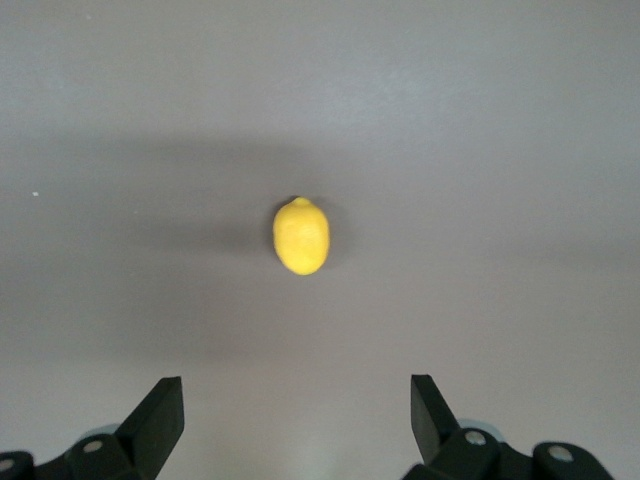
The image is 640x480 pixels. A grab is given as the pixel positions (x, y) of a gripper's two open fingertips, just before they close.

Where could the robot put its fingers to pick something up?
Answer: [[265, 234], [336, 235]]

